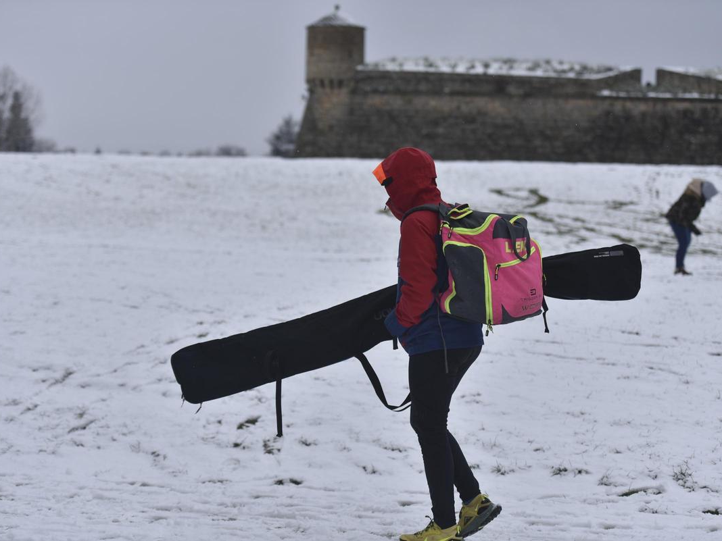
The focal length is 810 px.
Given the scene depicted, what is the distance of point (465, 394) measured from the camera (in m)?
6.42

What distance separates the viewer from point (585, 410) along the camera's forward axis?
6.00 meters

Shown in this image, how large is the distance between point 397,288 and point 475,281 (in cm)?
55

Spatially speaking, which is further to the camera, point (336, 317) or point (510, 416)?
point (510, 416)

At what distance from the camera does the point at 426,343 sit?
3572 millimetres

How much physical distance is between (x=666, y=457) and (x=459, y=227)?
2.64m

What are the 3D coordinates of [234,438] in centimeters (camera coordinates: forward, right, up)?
(575, -89, -119)

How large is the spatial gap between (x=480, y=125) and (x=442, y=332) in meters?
34.5

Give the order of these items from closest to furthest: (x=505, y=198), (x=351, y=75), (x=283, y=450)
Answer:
(x=283, y=450) < (x=505, y=198) < (x=351, y=75)

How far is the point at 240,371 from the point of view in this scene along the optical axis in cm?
418

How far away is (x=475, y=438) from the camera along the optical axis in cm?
563

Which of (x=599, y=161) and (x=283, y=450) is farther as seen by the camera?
(x=599, y=161)

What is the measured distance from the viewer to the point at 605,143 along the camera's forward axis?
120 ft

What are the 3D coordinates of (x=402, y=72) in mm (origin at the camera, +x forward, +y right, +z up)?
(36098, 1857, 8840)

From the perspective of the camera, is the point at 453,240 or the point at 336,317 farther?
the point at 336,317

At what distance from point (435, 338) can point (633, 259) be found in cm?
115

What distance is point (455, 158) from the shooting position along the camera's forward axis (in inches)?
1453

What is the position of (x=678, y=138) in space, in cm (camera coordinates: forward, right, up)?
(3641, 1437, 597)

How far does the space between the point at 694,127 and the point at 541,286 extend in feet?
119

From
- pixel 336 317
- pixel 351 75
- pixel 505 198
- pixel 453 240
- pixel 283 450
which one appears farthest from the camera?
pixel 351 75

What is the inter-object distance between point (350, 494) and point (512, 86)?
1327 inches

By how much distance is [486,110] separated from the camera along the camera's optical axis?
36.8m

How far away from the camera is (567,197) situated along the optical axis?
23.7m
